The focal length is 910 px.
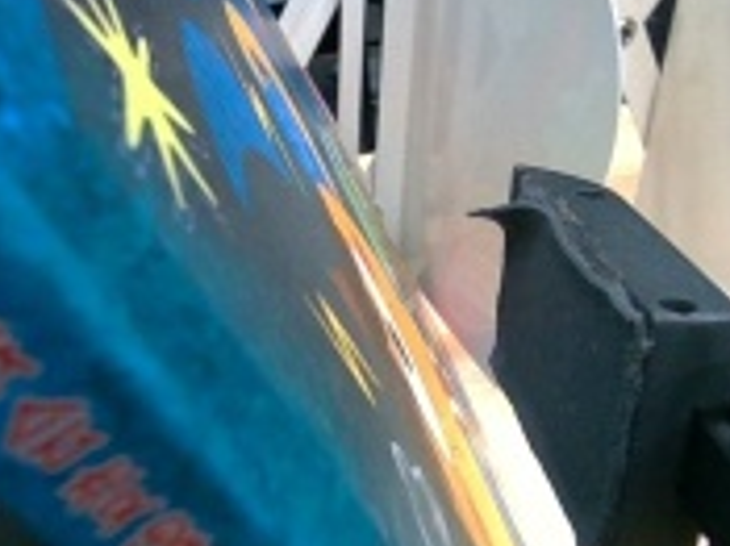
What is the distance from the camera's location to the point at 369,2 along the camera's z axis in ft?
0.906

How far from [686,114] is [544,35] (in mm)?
117

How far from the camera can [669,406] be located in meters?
0.086

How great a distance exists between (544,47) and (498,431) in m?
0.120

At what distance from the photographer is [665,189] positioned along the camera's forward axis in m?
0.332

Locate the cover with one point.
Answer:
[98, 247]

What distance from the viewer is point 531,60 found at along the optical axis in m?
0.225

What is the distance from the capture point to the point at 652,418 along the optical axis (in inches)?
3.41

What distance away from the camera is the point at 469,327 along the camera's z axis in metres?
0.297

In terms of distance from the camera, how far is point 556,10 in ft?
0.690

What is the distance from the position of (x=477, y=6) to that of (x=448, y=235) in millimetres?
78

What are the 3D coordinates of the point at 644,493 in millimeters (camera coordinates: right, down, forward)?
(27, 21, 90)

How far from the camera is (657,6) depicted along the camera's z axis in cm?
31.2

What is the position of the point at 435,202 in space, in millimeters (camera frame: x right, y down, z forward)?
(22, -23, 297)
